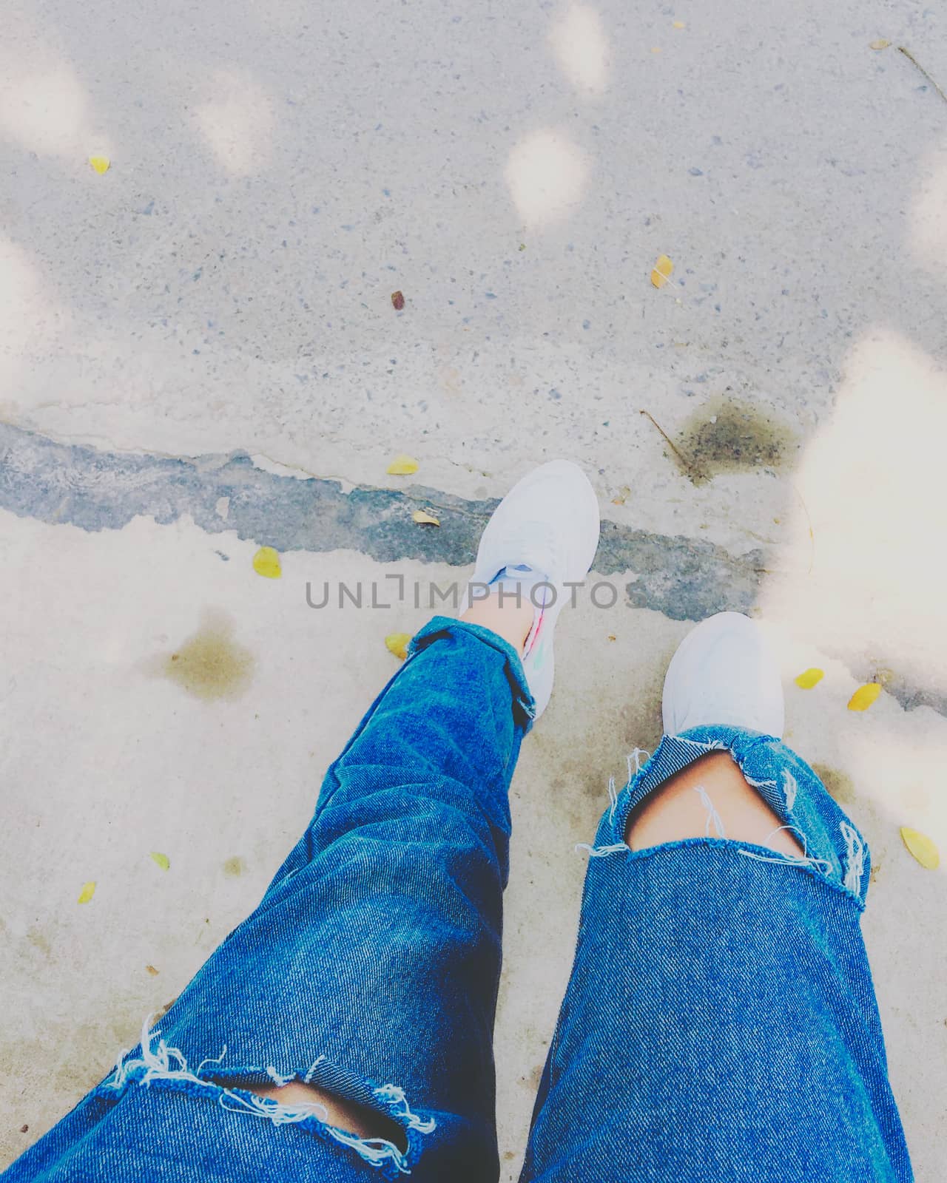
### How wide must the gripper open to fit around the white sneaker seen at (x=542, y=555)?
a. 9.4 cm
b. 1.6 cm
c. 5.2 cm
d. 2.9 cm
a

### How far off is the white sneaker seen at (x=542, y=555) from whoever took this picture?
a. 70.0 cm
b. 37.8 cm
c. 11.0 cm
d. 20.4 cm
a

